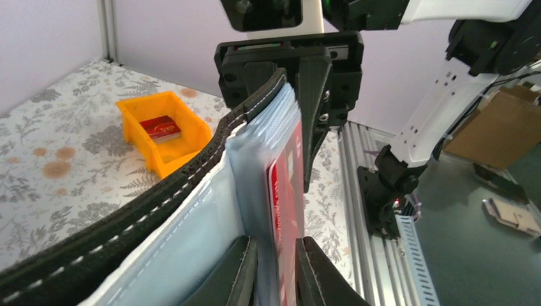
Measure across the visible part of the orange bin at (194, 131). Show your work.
True size ≈ 12.8 cm
Opposite edges: (135, 145), (186, 105)
Size in the image = √((186 − 135)² + (145 − 105)²) = 65 px
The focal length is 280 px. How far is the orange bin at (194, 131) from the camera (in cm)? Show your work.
Depth = focal length × true size / size in the image = 280 × 12.8 / 65 = 55.1 cm
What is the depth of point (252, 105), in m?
0.099
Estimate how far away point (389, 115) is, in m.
0.849
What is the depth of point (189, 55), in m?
0.781
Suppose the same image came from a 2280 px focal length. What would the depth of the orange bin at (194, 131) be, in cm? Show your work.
Depth = focal length × true size / size in the image = 2280 × 12.8 / 65 = 449.0 cm
